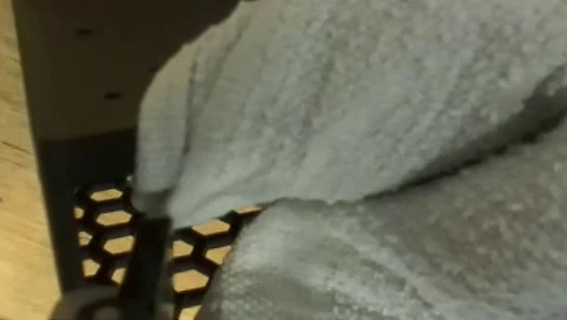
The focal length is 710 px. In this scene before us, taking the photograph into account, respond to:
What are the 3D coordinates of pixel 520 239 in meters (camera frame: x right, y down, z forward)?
(0.043, 0.014, 0.133)

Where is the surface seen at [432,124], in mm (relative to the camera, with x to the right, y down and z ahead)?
(27, -7, 132)

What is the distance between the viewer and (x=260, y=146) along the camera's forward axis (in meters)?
0.14

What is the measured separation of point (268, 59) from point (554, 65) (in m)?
0.05

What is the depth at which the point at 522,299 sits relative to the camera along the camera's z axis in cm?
13.6

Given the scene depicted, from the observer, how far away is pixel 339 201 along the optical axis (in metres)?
0.15

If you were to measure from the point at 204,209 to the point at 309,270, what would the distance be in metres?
0.03

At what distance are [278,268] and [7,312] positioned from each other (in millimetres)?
191

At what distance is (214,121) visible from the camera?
0.439 feet

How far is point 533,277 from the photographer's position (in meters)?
0.13

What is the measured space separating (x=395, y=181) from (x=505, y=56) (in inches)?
1.26

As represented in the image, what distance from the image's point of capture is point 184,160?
13.9cm

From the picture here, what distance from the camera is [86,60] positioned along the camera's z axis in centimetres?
18.3

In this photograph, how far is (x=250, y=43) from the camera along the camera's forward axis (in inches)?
5.16

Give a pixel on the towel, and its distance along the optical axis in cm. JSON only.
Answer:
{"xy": [420, 77], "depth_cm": 12.9}
